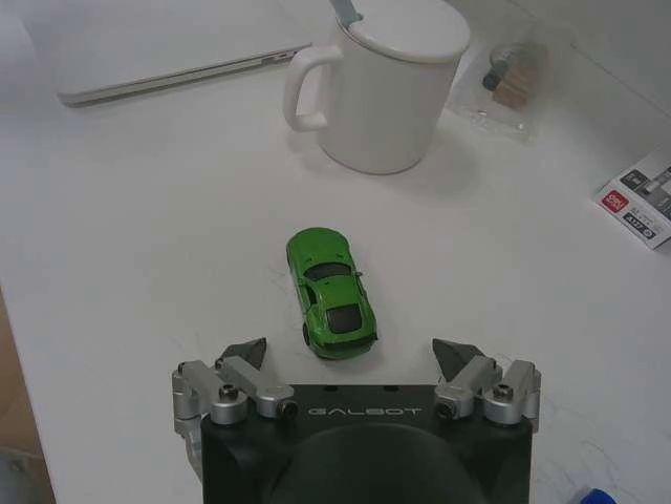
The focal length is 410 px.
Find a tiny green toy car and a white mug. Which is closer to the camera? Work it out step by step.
Tiny green toy car: at (339, 328), depth ≈ 21.0 cm
White mug: at (383, 88), depth ≈ 24.9 cm
Compare the depths: 21.0 < 24.9
Closer to the camera: tiny green toy car
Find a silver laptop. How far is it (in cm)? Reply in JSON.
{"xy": [103, 49], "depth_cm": 32.1}
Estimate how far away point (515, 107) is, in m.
0.367
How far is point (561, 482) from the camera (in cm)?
20.9
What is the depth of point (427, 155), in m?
0.327
